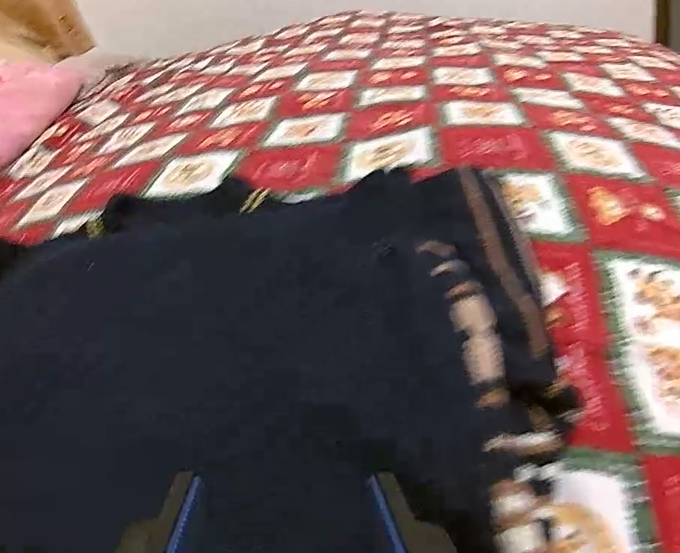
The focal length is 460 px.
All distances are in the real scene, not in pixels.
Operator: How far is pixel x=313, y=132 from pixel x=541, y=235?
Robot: ~332 mm
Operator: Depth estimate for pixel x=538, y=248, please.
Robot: ~317 mm
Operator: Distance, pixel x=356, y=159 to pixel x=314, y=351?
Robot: ~305 mm
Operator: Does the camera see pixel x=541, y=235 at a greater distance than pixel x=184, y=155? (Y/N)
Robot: N
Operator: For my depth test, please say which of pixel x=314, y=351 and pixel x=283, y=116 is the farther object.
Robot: pixel x=283, y=116
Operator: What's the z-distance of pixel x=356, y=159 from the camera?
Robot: ~481 mm
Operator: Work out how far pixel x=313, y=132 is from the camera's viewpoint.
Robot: ~564 mm
